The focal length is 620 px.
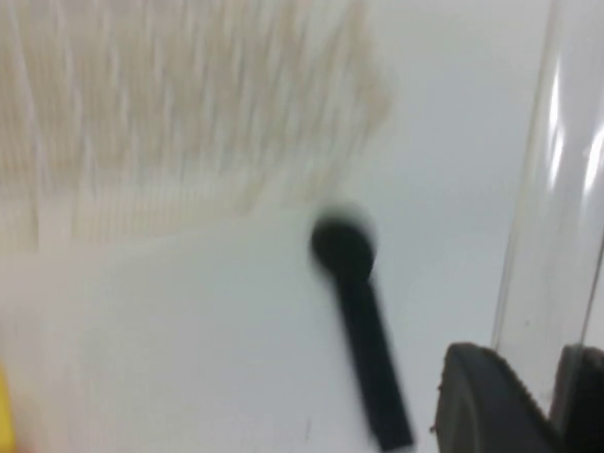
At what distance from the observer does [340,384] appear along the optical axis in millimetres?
382

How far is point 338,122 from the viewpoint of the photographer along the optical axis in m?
0.433

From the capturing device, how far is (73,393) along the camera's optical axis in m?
0.357

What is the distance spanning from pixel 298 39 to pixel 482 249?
19.8 centimetres

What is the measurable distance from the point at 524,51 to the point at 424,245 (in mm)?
181

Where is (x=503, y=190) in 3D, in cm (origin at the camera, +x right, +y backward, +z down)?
(14.7, -45.6, -2.6)

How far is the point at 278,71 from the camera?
434 mm

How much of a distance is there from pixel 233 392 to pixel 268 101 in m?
0.198

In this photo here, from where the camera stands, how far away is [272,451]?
0.354m

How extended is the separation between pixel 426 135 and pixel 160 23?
0.668 ft

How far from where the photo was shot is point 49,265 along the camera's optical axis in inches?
14.84

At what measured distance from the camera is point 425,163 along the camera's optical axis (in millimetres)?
449

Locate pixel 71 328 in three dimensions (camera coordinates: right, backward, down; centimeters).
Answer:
(-13.6, -36.8, 6.0)

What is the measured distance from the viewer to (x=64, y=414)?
0.351 meters
